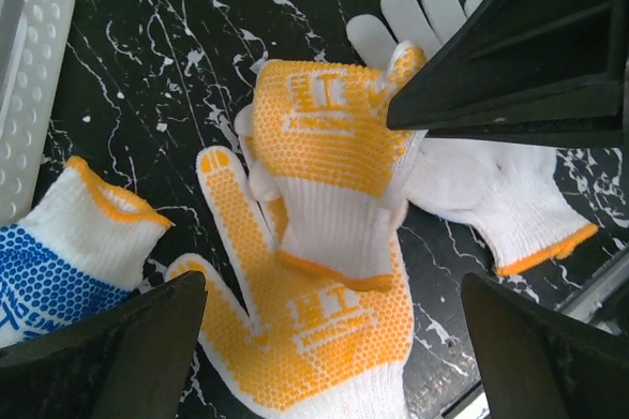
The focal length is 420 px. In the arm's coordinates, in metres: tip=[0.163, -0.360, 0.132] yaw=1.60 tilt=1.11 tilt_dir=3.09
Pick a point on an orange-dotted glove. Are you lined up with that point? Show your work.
Orange-dotted glove: pixel (313, 359)
Where the gripper would land, going straight down: (307, 303)
Gap right in the image ≈ 0.003 m
Gap up in the image ≈ -0.033 m
Image right, in the arm's axes = (cos(yaw), sin(yaw)) = (cos(1.60), sin(1.60)) = (-0.029, 1.000)
Image up, in the arm's axes = (-sin(yaw), cos(yaw)) = (-1.000, -0.029)
Move = gap right × image right + gap up × image up = 0.003 × (-0.029, 1.000) + (-0.033) × (-1.000, -0.029) = (0.033, 0.004) m
Target = tip + move = (0.163, -0.360) + (0.033, 0.004) = (0.196, -0.356) m
Length of the move = √(0.033² + 0.004²) = 0.033 m
Lined up (within 0.02 m)? 0.033 ≥ 0.02, so no
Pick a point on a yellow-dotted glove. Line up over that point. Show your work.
Yellow-dotted glove: pixel (329, 156)
Where the gripper would land, going straight down: (307, 303)
Gap right in the image ≈ 0.003 m
Gap up in the image ≈ 0.064 m
Image right, in the arm's axes = (cos(yaw), sin(yaw)) = (cos(1.60), sin(1.60)) = (-0.029, 1.000)
Image up, in the arm's axes = (-sin(yaw), cos(yaw)) = (-1.000, -0.029)
Move = gap right × image right + gap up × image up = 0.003 × (-0.029, 1.000) + 0.064 × (-1.000, -0.029) = (-0.064, 0.001) m
Target = tip + move = (0.163, -0.360) + (-0.064, 0.001) = (0.099, -0.359) m
Length of the move = √((-0.064)² + 0.001²) = 0.064 m
Lined up to begin with (within 0.02 m)? 0.064 ≥ 0.02, so no
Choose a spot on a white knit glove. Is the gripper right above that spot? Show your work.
White knit glove: pixel (496, 188)
Where the gripper would land, going straight down: (307, 303)
Gap right in the image ≈ 0.125 m
Gap up in the image ≈ 0.077 m
Image right, in the arm's axes = (cos(yaw), sin(yaw)) = (cos(1.60), sin(1.60)) = (-0.029, 1.000)
Image up, in the arm's axes = (-sin(yaw), cos(yaw)) = (-1.000, -0.029)
Move = gap right × image right + gap up × image up = 0.125 × (-0.029, 1.000) + 0.077 × (-1.000, -0.029) = (-0.081, 0.123) m
Target = tip + move = (0.163, -0.360) + (-0.081, 0.123) = (0.082, -0.237) m
Length of the move = √((-0.081)² + 0.123²) = 0.147 m
Lined up (within 0.02 m)? 0.147 ≥ 0.02, so no
